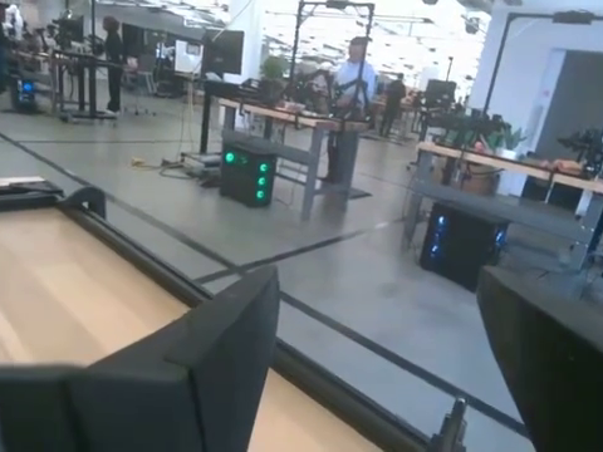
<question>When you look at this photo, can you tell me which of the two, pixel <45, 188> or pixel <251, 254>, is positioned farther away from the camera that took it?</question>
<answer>That would be pixel <251, 254>.</answer>
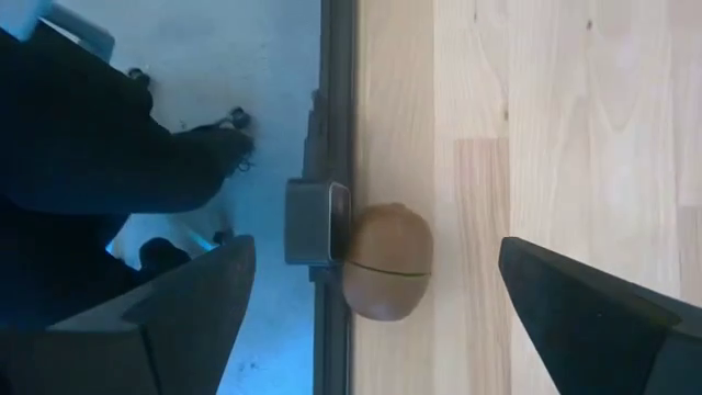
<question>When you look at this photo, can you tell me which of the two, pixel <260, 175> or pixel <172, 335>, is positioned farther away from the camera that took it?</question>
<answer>That would be pixel <260, 175>.</answer>
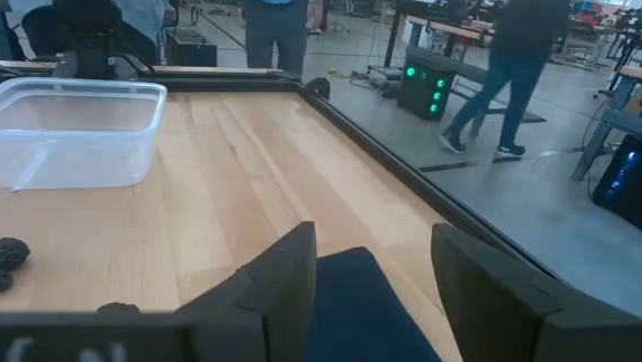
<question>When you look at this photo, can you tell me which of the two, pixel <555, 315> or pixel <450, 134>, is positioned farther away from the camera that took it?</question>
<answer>That would be pixel <450, 134>.</answer>
